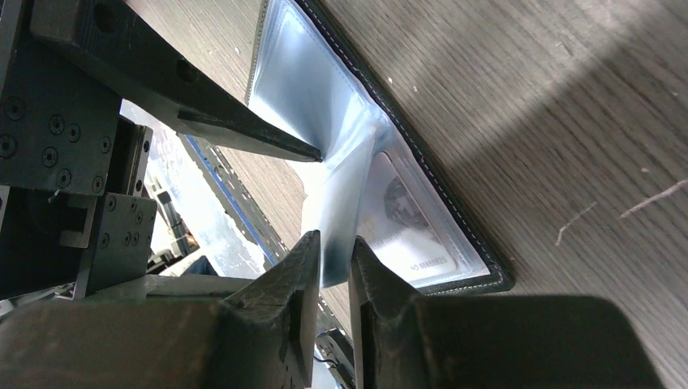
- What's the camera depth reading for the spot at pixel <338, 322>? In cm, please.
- 31.4 centimetres
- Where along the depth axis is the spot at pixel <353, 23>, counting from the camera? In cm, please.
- 13.1 centimetres
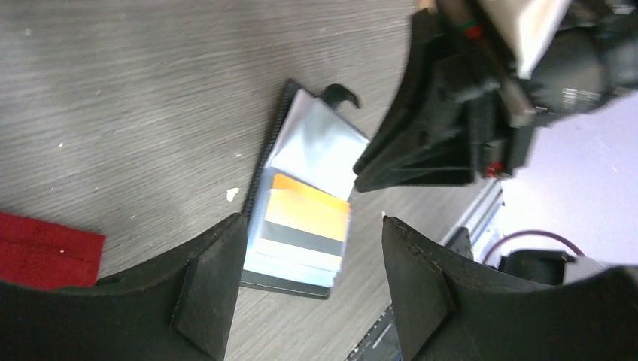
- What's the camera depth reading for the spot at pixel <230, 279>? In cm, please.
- 12.2 centimetres
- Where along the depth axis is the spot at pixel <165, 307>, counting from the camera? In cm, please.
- 7.1 centimetres
